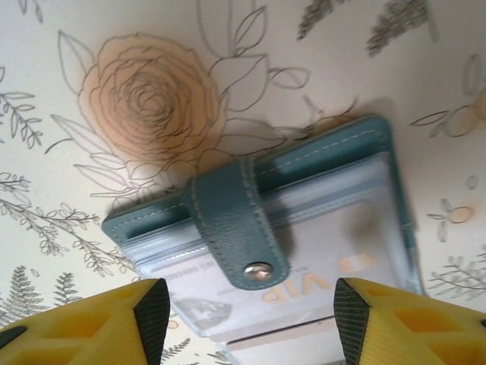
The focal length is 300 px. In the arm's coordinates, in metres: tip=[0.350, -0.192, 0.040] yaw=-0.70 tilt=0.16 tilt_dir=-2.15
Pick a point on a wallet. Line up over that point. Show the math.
Wallet: at (252, 246)
Where the gripper would land: (250, 275)
Offset right in the picture ≈ 0.000 m
Offset up in the picture ≈ 0.012 m
Picture right, in the arm's axes = (cos(yaw), sin(yaw)) = (cos(-0.70), sin(-0.70)) = (0.765, -0.644)
Picture up, in the arm's axes = (-sin(yaw), cos(yaw)) = (0.644, 0.765)
Move = offset right × picture right + offset up × picture up = 0.000 × (0.765, -0.644) + 0.012 × (0.644, 0.765) = (0.008, 0.009) m
New position = tip + move = (0.350, -0.192) + (0.008, 0.009) = (0.358, -0.183) m
Length of the move = √(0.008² + 0.009²) = 0.012 m
Lined up before moving (within 0.02 m)? 0.012 < 0.02, so yes
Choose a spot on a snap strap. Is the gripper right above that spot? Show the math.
Snap strap: at (223, 201)
Where the gripper would land: (250, 275)
Offset right in the picture ≈ -0.008 m
Offset up in the picture ≈ 0.028 m
Picture right, in the arm's axes = (cos(yaw), sin(yaw)) = (cos(-0.70), sin(-0.70)) = (0.765, -0.644)
Picture up, in the arm's axes = (-sin(yaw), cos(yaw)) = (0.644, 0.765)
Move = offset right × picture right + offset up × picture up = -0.008 × (0.765, -0.644) + 0.028 × (0.644, 0.765) = (0.012, 0.027) m
New position = tip + move = (0.350, -0.192) + (0.012, 0.027) = (0.362, -0.165) m
Length of the move = √(0.012² + 0.027²) = 0.030 m
Lined up (within 0.02 m)? 0.030 ≥ 0.02, so no
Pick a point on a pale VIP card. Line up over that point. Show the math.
Pale VIP card: at (338, 243)
Where the gripper would land: (250, 275)
Offset right in the picture ≈ 0.031 m
Offset up in the picture ≈ 0.005 m
Picture right, in the arm's axes = (cos(yaw), sin(yaw)) = (cos(-0.70), sin(-0.70)) = (0.765, -0.644)
Picture up, in the arm's axes = (-sin(yaw), cos(yaw)) = (0.644, 0.765)
Move = offset right × picture right + offset up × picture up = 0.031 × (0.765, -0.644) + 0.005 × (0.644, 0.765) = (0.027, -0.016) m
New position = tip + move = (0.350, -0.192) + (0.027, -0.016) = (0.377, -0.208) m
Length of the move = √(0.027² + (-0.016)²) = 0.031 m
Lined up before moving (within 0.02 m)? 0.031 ≥ 0.02, so no
